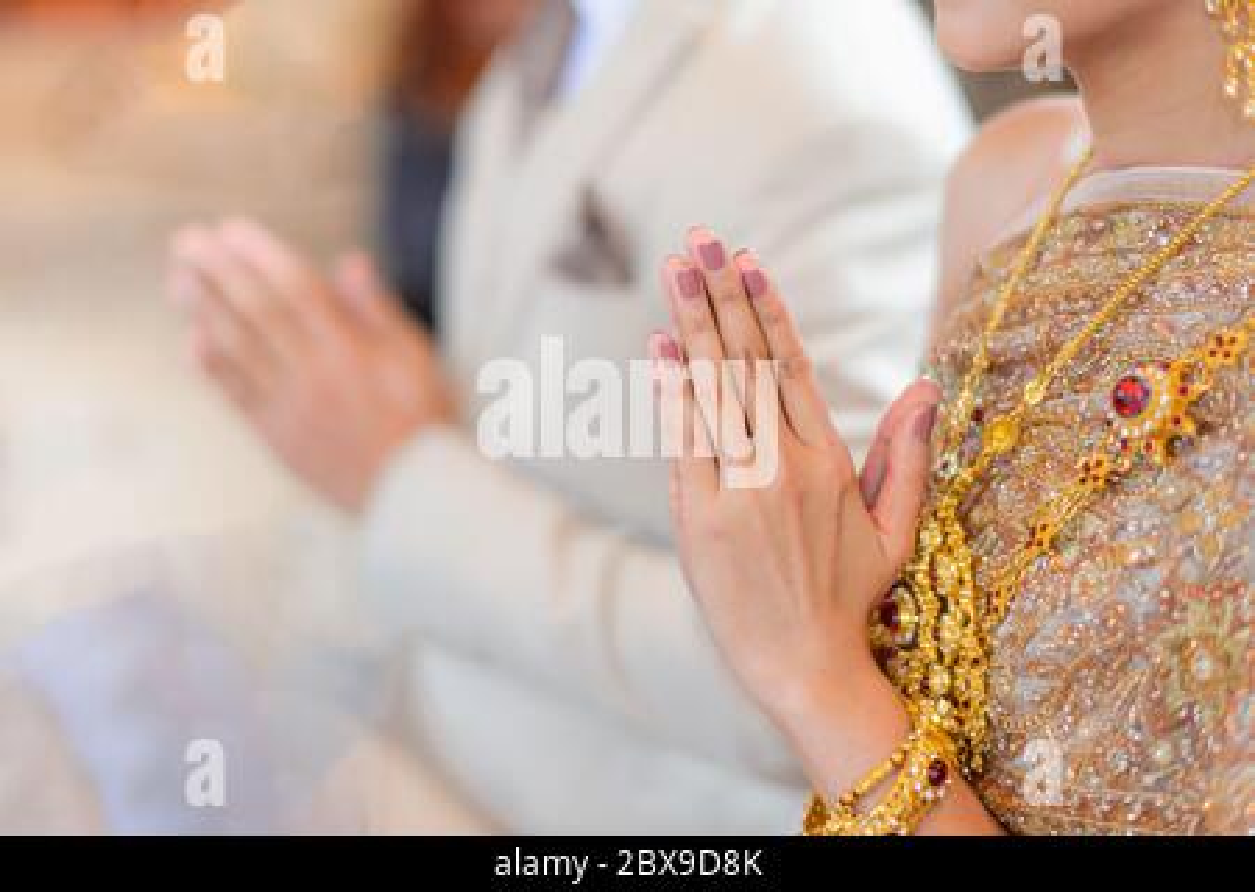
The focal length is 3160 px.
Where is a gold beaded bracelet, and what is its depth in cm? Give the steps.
Pixel: (902, 798)
Edges: (807, 834), (952, 751)
Size in pixels = √((952 - 807)² + (834 - 751)²) = 167 px
True size ≈ 5.3 cm
Distance = focal length × true size / size in pixels = 3160 × 5.3 / 167 = 100.3 cm
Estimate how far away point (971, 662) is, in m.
1.019
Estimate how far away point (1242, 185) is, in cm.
101.7
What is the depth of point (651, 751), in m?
1.401
